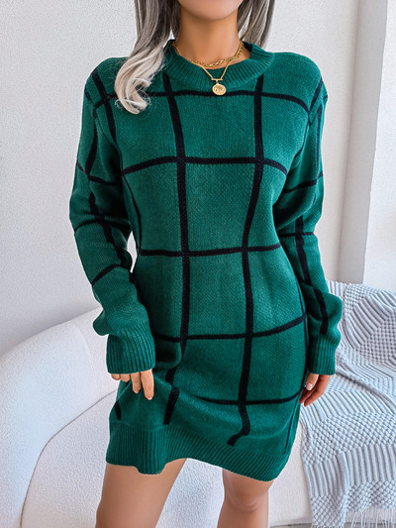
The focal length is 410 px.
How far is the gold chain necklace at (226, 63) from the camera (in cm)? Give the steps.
Edges: (174, 48), (244, 48)
Physical span ≈ 12.9 cm
Span in the image = 244 − 174 = 70 px
Distance = focal length × physical span / span in the image = 410 × 12.9 / 70 = 75.6 cm
